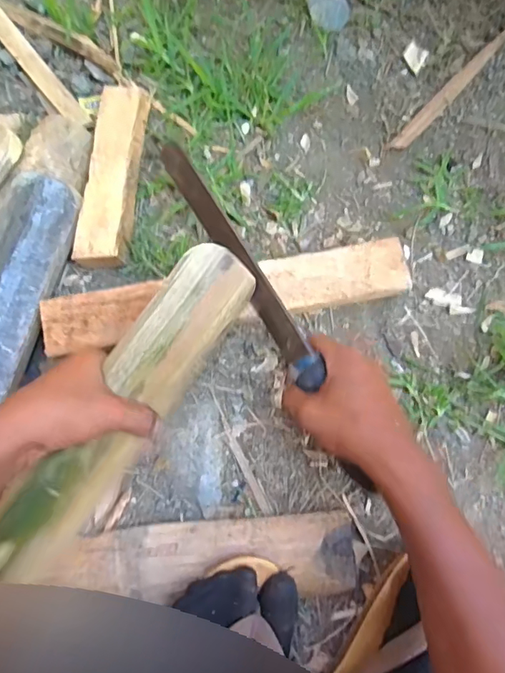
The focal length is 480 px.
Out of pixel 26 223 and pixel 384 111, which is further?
pixel 384 111

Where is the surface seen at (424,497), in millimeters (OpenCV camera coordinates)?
(112, 104, 323)

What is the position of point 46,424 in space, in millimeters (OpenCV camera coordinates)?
(-137, 57, 326)

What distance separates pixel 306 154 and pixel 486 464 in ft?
1.193

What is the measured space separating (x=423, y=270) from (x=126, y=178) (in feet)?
1.047

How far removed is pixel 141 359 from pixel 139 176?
0.728 ft

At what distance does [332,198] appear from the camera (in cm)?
51.4

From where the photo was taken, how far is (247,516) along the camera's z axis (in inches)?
18.17

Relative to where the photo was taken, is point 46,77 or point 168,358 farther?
point 46,77

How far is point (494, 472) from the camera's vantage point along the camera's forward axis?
472 millimetres

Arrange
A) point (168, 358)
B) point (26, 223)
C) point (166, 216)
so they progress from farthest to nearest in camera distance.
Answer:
point (166, 216)
point (26, 223)
point (168, 358)

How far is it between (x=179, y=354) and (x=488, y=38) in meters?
0.505

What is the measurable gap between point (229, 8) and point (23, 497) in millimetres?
541

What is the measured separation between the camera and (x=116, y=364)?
1.244 ft

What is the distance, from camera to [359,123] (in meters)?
0.521

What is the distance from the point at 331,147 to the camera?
0.518 metres

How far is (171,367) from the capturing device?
39.2 cm

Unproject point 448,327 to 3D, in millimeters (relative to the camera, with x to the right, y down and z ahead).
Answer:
(200, -10, 491)

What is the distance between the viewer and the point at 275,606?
1.381ft

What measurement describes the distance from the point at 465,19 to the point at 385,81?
12.5cm

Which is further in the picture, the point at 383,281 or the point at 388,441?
the point at 383,281

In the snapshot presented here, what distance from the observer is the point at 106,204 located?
0.461m

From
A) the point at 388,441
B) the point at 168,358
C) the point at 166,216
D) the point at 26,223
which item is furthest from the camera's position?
the point at 166,216
